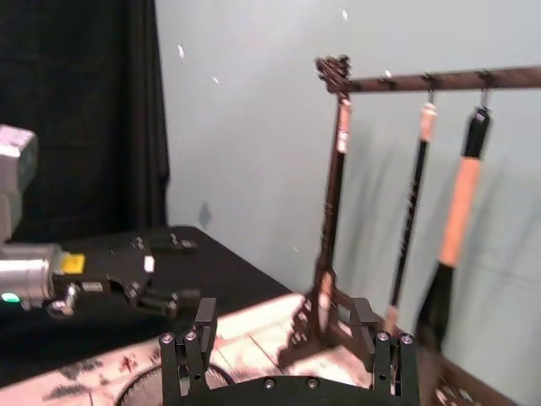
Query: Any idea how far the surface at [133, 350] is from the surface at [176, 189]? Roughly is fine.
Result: 63 cm
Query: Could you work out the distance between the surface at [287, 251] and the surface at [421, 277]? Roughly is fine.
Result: 26 cm
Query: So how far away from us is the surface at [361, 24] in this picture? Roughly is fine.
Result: 45 cm
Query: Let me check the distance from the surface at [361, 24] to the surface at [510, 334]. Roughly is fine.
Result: 41 cm
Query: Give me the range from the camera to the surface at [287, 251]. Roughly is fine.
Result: 62 cm
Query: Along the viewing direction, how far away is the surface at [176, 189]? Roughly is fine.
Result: 101 cm
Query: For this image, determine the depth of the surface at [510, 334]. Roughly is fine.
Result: 34 cm
